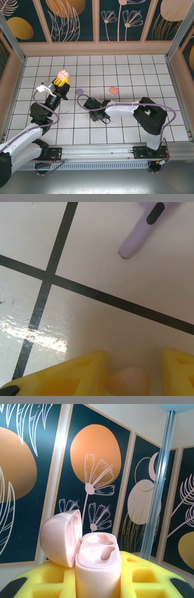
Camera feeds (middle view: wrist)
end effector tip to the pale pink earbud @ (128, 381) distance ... 0.7 cm
